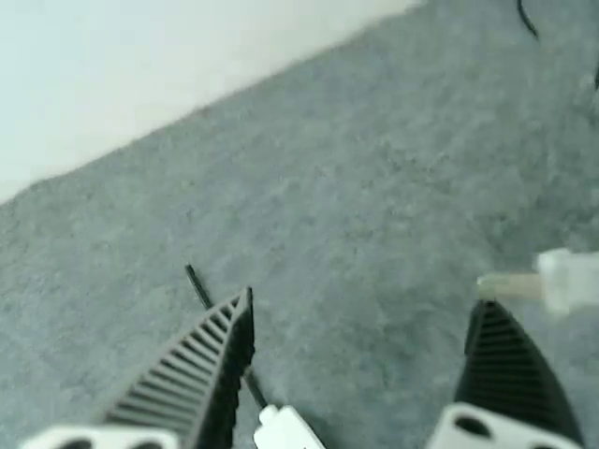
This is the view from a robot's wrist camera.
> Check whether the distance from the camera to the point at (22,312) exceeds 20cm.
yes
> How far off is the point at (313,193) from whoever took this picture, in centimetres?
35.2cm
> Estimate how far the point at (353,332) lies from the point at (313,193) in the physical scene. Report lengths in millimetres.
125mm
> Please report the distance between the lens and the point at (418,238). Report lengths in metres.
0.307m
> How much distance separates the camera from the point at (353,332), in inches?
10.9in
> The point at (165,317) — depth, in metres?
0.314m
